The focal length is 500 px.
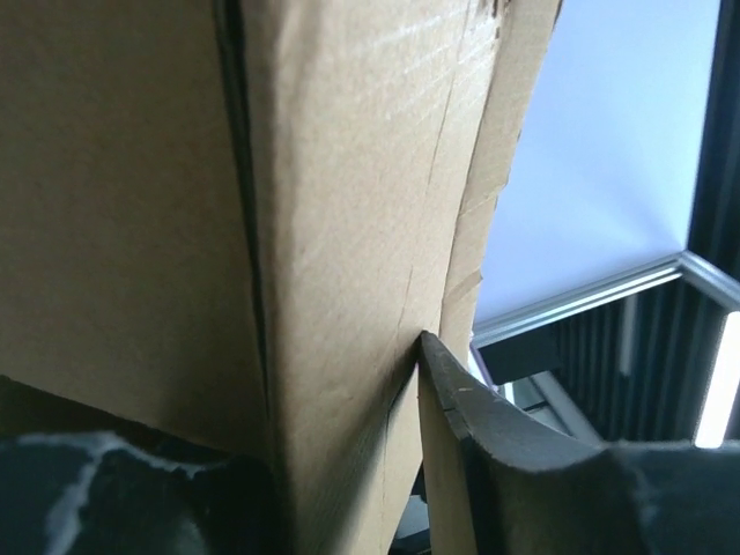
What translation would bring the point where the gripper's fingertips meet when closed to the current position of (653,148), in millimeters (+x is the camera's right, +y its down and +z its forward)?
(448, -222, 630)

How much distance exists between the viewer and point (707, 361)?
8.583ft

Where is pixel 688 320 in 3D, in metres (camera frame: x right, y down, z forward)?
(1.714, 0.234, 2.651)

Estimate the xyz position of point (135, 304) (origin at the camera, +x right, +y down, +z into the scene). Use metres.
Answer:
(-0.035, 0.004, 0.074)

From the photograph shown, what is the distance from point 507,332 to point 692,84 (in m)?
0.48

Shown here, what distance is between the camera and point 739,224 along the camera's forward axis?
6.966 feet

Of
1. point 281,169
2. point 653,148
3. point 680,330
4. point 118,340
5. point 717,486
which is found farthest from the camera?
point 680,330

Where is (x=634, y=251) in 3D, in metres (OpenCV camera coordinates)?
(0.476, -0.047, 0.891)

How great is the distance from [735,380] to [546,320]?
2.10 m

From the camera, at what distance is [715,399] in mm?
2483

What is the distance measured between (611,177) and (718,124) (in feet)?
5.63

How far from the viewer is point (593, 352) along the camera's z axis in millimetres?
3560

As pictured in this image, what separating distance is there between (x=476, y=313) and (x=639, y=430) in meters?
2.99

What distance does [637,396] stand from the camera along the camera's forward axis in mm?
3214

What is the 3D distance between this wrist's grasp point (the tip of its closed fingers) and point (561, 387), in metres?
4.08

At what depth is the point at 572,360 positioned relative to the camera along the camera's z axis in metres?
3.78

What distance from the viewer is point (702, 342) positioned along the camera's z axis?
2.60 m

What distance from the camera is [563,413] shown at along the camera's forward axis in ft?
12.31

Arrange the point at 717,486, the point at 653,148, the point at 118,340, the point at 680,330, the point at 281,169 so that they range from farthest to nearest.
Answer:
the point at 680,330, the point at 653,148, the point at 118,340, the point at 281,169, the point at 717,486

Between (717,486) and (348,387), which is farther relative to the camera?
(348,387)

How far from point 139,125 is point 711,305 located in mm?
2985

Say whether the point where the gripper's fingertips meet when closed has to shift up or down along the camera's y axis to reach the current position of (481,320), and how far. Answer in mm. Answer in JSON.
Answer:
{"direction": "down", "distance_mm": 60}

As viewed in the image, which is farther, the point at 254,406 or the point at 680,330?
the point at 680,330

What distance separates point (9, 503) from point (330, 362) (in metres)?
0.06

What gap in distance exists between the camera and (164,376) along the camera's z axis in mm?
79

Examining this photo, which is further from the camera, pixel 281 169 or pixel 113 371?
pixel 113 371

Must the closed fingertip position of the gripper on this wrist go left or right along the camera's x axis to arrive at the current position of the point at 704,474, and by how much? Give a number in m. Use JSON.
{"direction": "right", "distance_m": 0.023}
